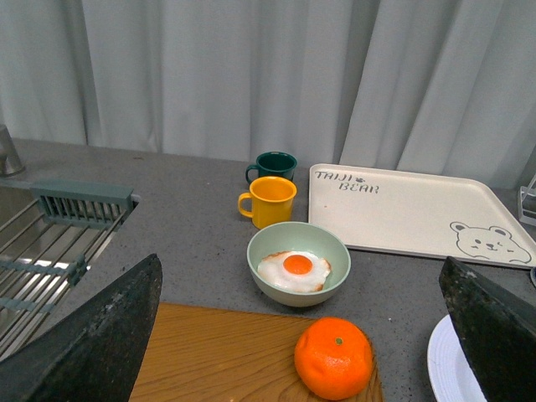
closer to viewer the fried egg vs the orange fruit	the orange fruit
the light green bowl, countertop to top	55 millimeters
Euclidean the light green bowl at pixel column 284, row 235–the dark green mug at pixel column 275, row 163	210 millimeters
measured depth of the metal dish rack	610 millimeters
